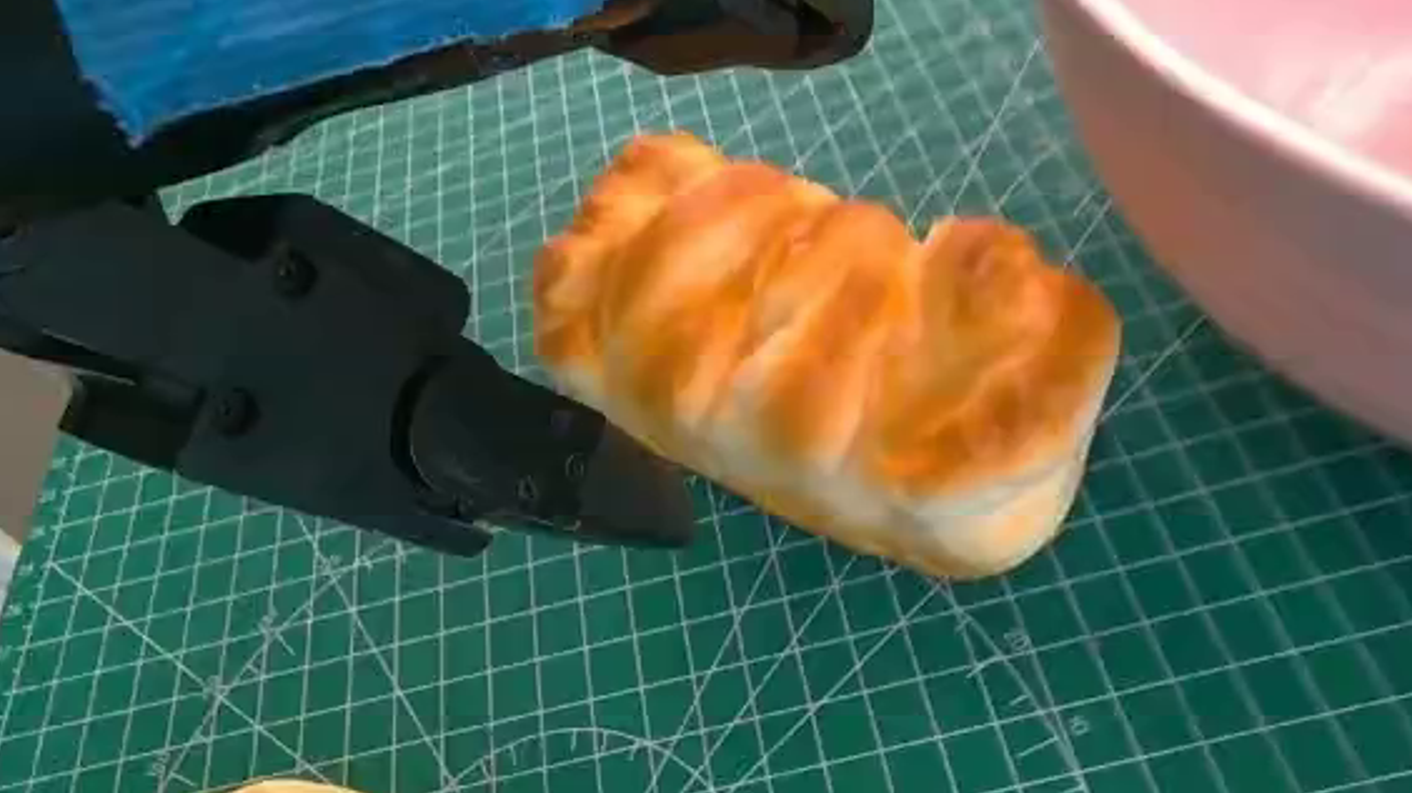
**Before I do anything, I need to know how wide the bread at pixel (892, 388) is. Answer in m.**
0.057

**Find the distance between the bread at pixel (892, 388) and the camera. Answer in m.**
0.155

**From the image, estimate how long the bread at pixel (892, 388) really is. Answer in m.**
0.101

